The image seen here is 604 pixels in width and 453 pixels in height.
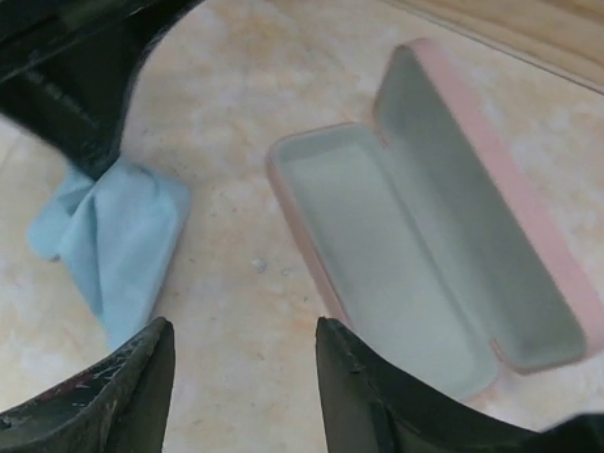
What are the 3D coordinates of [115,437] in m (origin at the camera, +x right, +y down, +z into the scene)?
(-0.031, 0.035, 0.081)

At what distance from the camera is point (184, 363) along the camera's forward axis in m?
0.230

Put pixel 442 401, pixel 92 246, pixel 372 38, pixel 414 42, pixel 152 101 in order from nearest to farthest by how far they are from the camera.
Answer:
1. pixel 442 401
2. pixel 92 246
3. pixel 414 42
4. pixel 152 101
5. pixel 372 38

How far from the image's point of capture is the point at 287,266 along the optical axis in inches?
10.54

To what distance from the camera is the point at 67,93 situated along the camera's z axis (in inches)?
8.02

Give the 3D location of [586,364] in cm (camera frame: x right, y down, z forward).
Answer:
(15.8, 7.7, 29.2)

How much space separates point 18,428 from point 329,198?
23.4 centimetres

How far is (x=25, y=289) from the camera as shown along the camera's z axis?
0.224 metres

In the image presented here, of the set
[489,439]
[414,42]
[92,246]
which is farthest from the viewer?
[414,42]

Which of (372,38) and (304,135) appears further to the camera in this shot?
(372,38)

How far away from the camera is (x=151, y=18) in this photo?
0.185 m

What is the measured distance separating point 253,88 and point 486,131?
146mm

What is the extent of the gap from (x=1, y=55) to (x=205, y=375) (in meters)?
0.152

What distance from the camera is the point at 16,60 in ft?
0.567

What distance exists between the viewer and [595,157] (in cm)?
37.4

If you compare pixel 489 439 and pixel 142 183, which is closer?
pixel 489 439

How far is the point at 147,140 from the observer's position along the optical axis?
0.279m

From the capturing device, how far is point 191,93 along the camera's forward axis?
0.302 m

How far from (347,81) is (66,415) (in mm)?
299

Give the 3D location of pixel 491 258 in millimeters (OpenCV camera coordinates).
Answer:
(88, 15, 246)

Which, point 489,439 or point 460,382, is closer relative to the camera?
point 489,439

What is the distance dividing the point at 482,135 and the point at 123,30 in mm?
152

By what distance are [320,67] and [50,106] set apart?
0.602 feet
